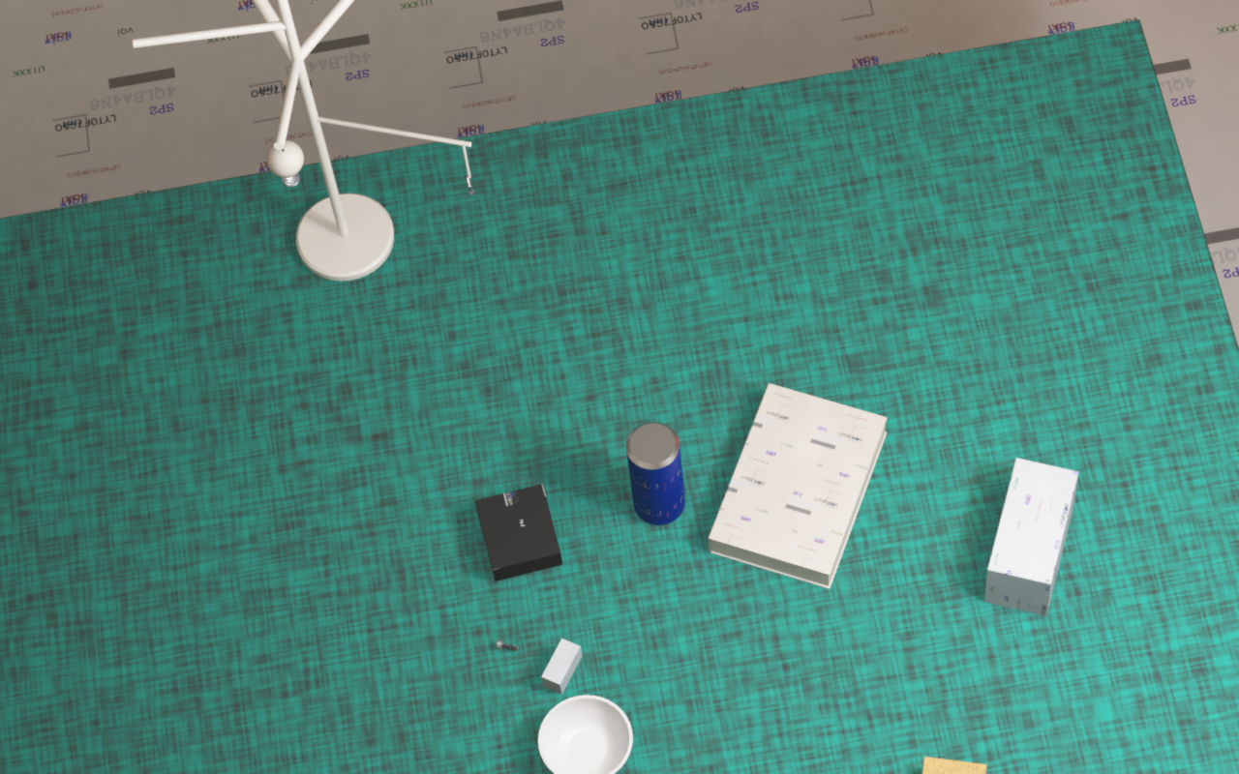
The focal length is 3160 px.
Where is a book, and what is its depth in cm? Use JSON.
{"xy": [798, 486], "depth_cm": 319.3}
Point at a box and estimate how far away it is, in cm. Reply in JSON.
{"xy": [519, 532], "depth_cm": 319.3}
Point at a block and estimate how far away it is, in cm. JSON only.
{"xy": [561, 666], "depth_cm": 312.5}
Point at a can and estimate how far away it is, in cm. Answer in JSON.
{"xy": [655, 473], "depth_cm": 311.2}
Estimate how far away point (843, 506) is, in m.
3.179
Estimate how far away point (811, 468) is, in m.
3.201
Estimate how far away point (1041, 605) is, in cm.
312.5
